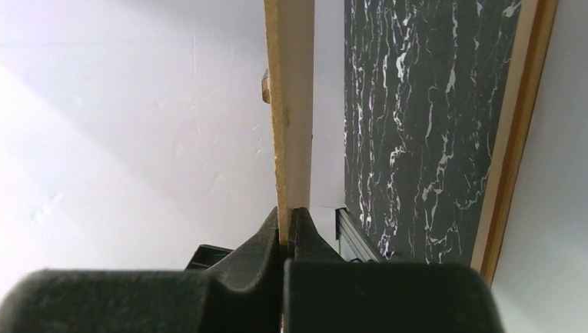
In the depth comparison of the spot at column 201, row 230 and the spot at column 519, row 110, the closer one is the spot at column 519, row 110.
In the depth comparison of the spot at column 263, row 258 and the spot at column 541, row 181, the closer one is the spot at column 263, row 258.
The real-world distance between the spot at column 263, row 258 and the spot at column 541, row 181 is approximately 290 mm.
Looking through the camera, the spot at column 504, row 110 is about 286 mm away.
